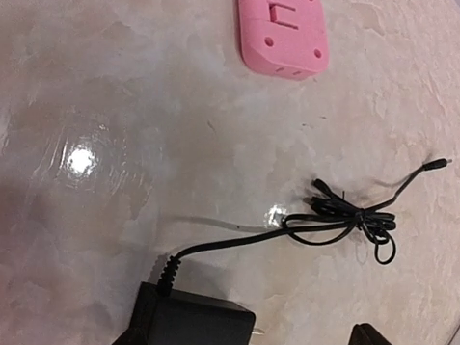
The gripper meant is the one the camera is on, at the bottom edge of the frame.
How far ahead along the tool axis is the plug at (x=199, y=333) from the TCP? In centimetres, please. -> 2.5 centimetres.
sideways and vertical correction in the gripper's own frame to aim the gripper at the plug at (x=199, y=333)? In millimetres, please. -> Left by 19 millimetres, then down by 28 millimetres.
